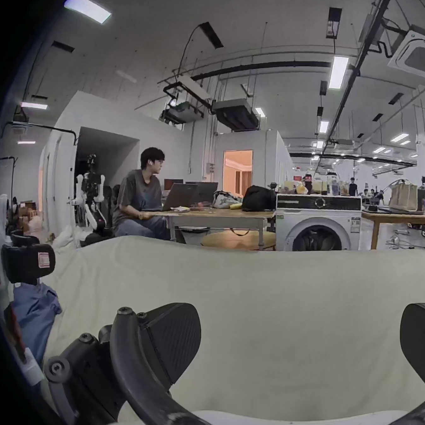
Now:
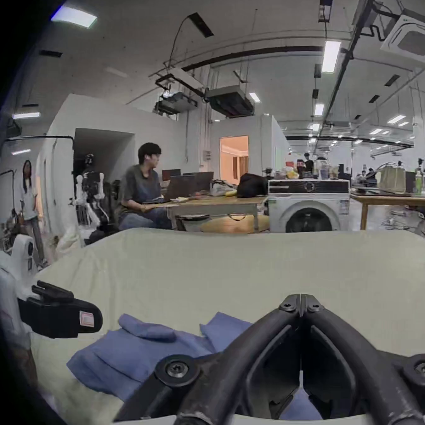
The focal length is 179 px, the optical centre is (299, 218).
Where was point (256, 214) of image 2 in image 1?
[261, 229]
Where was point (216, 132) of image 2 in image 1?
[221, 145]
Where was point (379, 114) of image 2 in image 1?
[383, 132]
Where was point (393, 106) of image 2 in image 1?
[396, 124]
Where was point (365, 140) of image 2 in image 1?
[367, 159]
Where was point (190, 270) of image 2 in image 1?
[189, 290]
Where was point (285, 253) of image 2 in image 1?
[299, 275]
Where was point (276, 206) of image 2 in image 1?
[284, 222]
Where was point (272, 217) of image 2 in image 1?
[278, 233]
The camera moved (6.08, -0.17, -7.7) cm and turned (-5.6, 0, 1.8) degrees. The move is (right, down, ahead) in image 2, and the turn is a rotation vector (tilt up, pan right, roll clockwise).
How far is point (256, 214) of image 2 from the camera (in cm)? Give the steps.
Match in image 1: (261, 229)
Lens distortion: small
With the camera's turn undone = (261, 229) rotated by (5.6, 0, -1.8) degrees = (261, 213)
Shift in x = 261 - 256 = 5 px, too small to triangulate
Depth: about 133.4 cm
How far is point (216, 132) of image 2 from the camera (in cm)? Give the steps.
Match in image 1: (221, 145)
Lens distortion: too large to triangulate
Depth: about 555.6 cm
